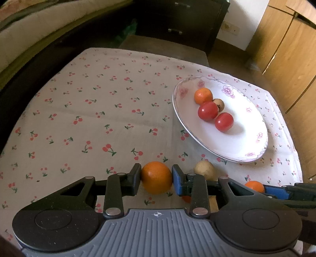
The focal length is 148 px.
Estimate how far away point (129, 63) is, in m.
0.308
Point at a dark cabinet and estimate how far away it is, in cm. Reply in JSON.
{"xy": [178, 22], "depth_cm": 73.9}
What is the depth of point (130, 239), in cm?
4.3
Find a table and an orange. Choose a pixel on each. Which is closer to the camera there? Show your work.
Table: pixel (99, 110), depth ~ 21.5 cm
Orange: pixel (156, 177), depth ~ 13.6 cm
Compare the depths: 13.6 < 21.5
Closer: orange
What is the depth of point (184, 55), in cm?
40.0
